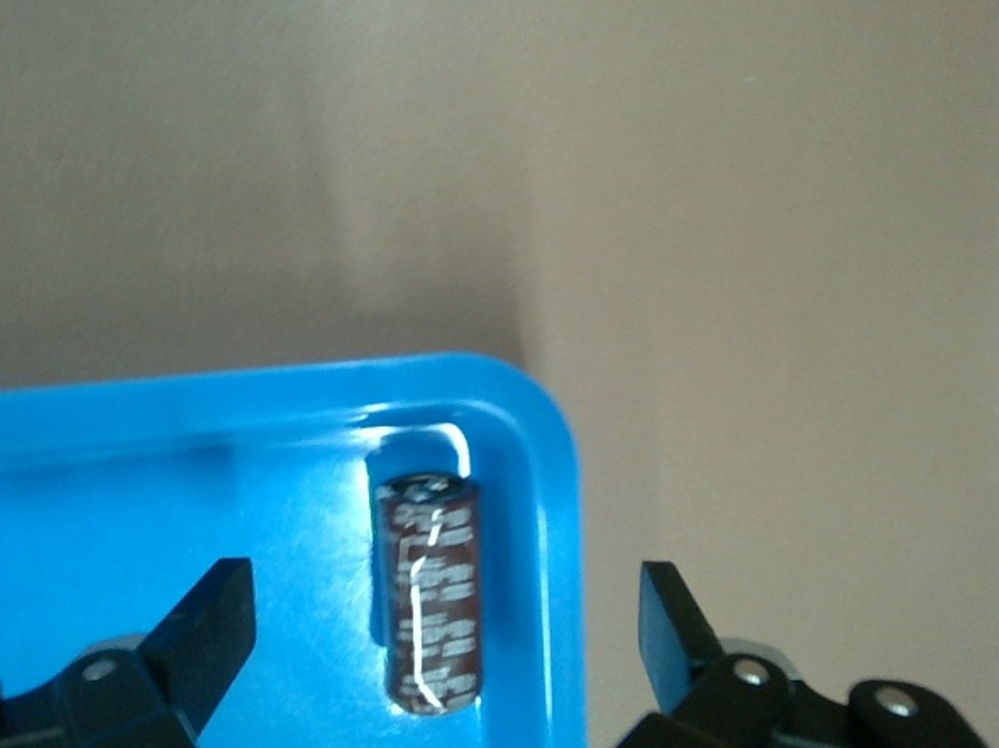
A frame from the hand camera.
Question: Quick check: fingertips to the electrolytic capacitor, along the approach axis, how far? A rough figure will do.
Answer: about 9 mm

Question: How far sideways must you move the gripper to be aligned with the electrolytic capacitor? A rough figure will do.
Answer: left by 4 mm

